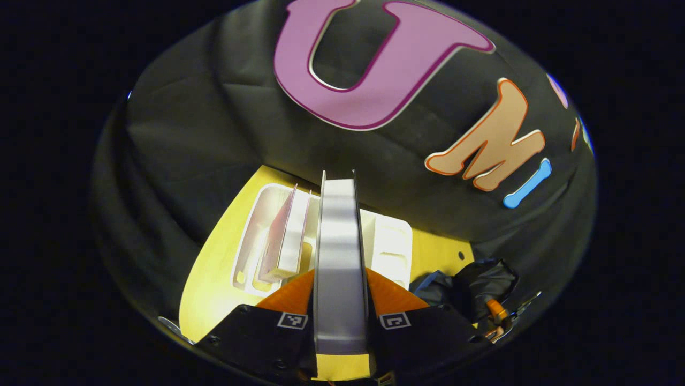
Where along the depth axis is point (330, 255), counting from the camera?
126 mm
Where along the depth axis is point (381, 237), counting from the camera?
356 mm
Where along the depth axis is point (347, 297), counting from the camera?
98 mm
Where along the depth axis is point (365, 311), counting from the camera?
85 mm
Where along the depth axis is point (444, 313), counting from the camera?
58 mm
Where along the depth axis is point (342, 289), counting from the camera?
104 mm
